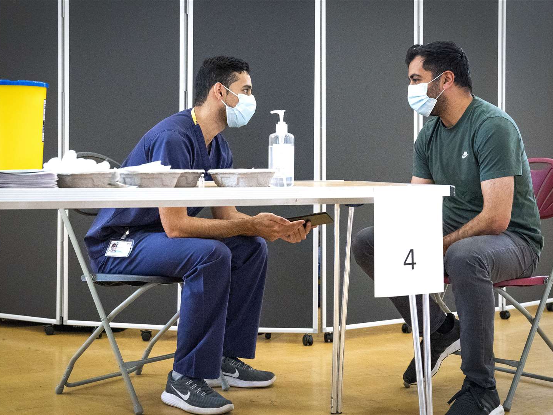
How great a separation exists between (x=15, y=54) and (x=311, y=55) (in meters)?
1.68

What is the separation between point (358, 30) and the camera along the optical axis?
23.2 feet

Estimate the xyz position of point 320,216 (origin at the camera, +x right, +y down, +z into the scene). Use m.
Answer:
(0.14, 0.03, 4.08)

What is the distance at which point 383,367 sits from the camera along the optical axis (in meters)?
5.83

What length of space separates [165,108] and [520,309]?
2724 millimetres

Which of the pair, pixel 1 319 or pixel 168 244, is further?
pixel 1 319

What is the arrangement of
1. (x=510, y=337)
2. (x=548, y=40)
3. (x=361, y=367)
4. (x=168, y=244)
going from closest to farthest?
1. (x=168, y=244)
2. (x=361, y=367)
3. (x=510, y=337)
4. (x=548, y=40)

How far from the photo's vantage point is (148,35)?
274 inches

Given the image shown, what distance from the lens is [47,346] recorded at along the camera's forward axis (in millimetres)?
6628

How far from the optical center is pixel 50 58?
7105 mm

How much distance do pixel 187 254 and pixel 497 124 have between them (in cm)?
118

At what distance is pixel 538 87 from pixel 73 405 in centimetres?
459

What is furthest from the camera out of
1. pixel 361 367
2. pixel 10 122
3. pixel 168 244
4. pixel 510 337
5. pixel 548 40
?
pixel 548 40

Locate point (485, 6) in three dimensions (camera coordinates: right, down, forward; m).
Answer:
(1.26, -1.21, 7.77)

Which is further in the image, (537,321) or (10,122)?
(537,321)

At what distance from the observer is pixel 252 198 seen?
3121 millimetres

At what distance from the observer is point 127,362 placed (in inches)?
196

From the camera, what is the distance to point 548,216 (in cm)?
539

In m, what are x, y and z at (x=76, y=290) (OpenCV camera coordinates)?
(-1.10, 0.46, 7.13)

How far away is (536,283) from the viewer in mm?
4632

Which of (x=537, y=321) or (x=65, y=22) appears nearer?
(x=537, y=321)

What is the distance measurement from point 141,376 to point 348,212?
1.57 m

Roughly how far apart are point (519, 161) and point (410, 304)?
1118mm
